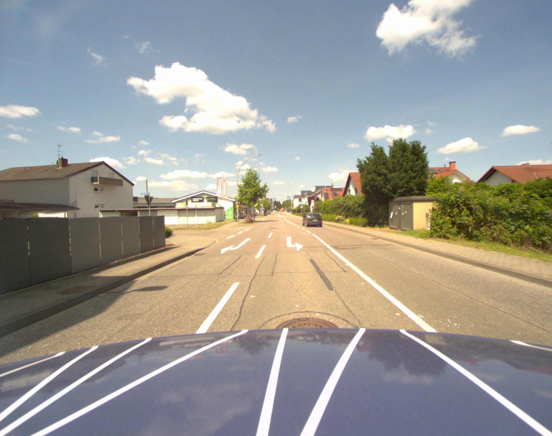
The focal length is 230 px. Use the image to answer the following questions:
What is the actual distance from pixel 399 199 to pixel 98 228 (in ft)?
50.7

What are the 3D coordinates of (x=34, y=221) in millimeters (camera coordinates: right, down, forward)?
(-17566, 265, 17540)

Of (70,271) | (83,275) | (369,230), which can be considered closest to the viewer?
(70,271)

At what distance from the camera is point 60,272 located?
18.9ft

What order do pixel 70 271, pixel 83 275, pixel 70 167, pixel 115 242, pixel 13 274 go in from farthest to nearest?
pixel 70 167
pixel 115 242
pixel 83 275
pixel 70 271
pixel 13 274

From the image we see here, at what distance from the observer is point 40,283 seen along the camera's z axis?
5324 millimetres

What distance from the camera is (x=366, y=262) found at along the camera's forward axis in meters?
7.24

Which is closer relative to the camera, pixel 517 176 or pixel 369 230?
pixel 369 230

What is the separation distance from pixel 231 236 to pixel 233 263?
9.17 metres

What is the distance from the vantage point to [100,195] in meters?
38.9

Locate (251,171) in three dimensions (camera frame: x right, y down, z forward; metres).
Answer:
(-3.61, -7.44, 36.25)

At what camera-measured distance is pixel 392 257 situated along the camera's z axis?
7.82 m

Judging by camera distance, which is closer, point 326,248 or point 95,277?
point 95,277

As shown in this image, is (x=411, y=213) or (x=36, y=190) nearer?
(x=411, y=213)

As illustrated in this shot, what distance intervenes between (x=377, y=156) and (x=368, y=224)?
607cm

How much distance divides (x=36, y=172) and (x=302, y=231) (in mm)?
47412

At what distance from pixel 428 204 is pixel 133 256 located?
15.1 meters

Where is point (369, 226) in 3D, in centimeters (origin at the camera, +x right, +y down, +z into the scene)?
(800, 70, 1886)

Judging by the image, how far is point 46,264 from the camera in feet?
17.9

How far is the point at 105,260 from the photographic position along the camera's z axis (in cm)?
713

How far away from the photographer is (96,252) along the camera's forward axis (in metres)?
6.82

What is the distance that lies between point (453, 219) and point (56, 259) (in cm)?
1403

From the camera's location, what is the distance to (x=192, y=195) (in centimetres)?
4827
